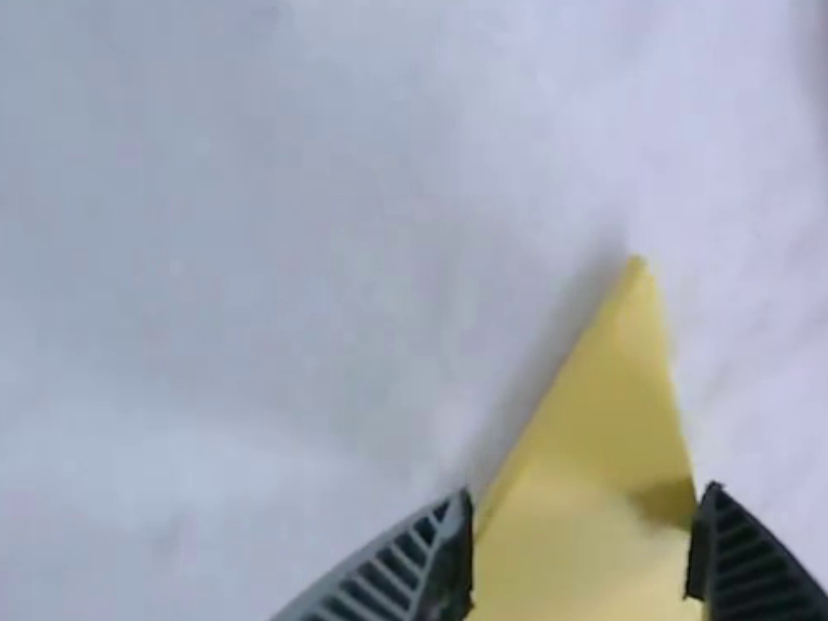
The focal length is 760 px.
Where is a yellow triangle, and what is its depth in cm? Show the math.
Position in the image: (588, 507)
Edges: (487, 492), (692, 492)
Size in pixels = 692 − 487 = 205 px
Physical size ≈ 3.4 cm
Depth = focal length × physical size / size in pixels = 760 × 3.4 / 205 = 12.6 cm
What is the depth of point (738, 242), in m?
0.125
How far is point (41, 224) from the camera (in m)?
0.118
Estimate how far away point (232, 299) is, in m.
0.123
